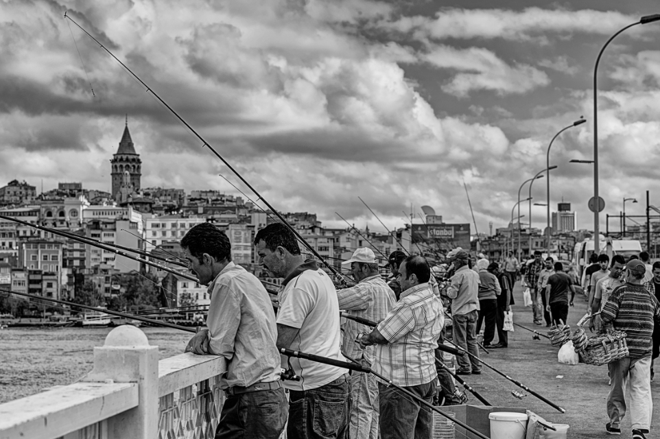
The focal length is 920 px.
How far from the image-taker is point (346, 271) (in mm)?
9320

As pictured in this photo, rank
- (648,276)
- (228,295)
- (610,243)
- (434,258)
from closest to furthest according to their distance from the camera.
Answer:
(228,295) < (648,276) < (434,258) < (610,243)

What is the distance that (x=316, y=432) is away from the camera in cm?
497

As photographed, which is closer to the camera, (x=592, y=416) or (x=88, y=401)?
(x=88, y=401)

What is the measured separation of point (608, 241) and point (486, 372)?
2604cm

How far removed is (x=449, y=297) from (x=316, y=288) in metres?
8.52

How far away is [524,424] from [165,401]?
4.77 m

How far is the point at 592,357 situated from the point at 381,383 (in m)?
3.14

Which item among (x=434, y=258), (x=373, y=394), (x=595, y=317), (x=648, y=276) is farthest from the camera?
(x=434, y=258)

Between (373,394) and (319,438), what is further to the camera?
(373,394)

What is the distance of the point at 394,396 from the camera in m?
5.95

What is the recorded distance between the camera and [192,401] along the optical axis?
167 inches

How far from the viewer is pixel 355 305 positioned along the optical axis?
6940 mm

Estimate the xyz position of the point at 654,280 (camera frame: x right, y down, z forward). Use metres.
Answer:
(4.26, 0.80, 12.06)

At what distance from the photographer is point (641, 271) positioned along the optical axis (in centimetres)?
835

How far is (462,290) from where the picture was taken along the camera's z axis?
13040 millimetres

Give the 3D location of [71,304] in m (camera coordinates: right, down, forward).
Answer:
(-1.38, 0.46, 4.94)

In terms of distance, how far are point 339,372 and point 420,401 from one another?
956 millimetres

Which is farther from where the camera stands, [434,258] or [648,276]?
[434,258]

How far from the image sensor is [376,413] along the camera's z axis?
751cm

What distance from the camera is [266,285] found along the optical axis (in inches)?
337

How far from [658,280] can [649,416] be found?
4.04 m

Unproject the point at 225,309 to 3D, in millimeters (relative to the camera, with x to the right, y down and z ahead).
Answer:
(-475, 410, 4189)
